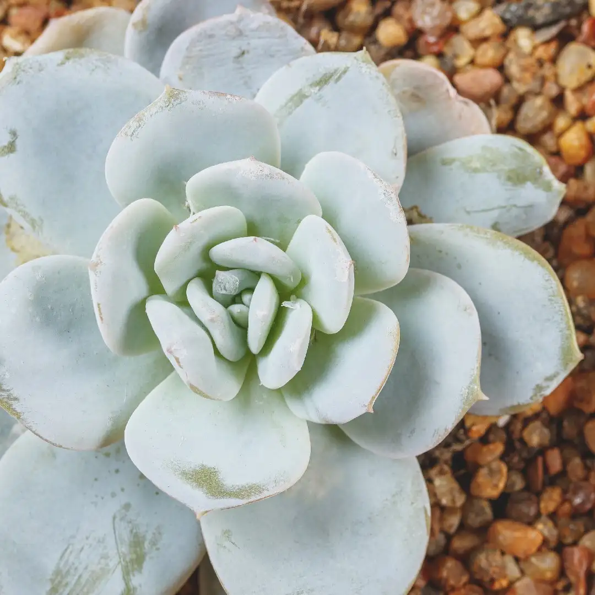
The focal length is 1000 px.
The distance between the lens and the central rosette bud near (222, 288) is 14 cm.
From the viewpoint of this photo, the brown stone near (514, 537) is 19 cm away.
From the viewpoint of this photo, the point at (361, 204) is 14 cm away.
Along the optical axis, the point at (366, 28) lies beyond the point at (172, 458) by 8 cm.
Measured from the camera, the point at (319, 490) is 16 cm away.
